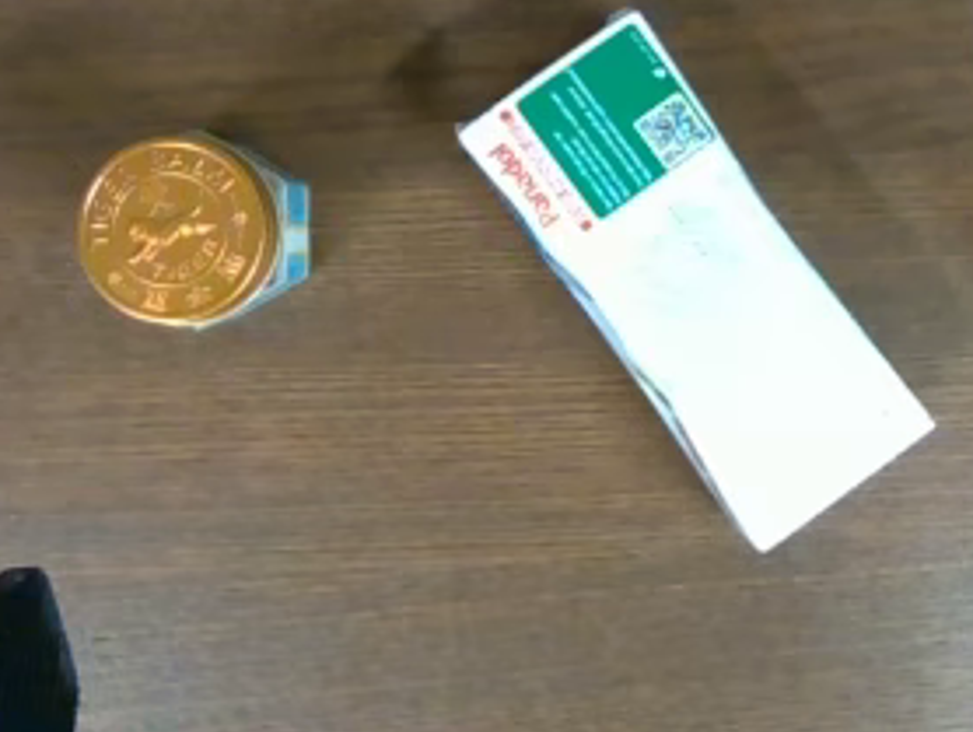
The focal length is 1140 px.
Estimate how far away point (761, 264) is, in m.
0.26
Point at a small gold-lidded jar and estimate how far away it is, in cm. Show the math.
Pixel: (194, 215)
Opposite edges: (194, 134), (194, 327)
Apparent size = 327 - 134 = 193 px
True size: about 4.0 cm
Distance = focal length * true size / apparent size = 1140 * 4.0 / 193 = 23.6 cm
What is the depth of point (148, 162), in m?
0.23
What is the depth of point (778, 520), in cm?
26.7
